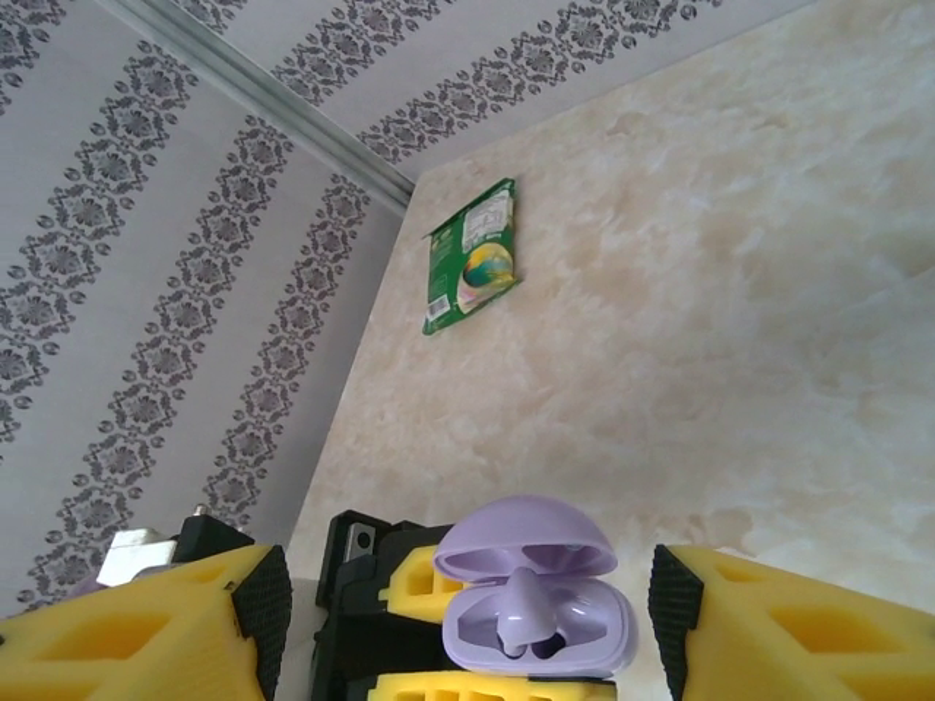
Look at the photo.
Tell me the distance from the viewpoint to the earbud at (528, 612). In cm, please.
13.5 cm
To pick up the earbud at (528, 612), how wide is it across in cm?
1.4 cm
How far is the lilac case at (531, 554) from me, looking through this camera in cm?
14.6 cm
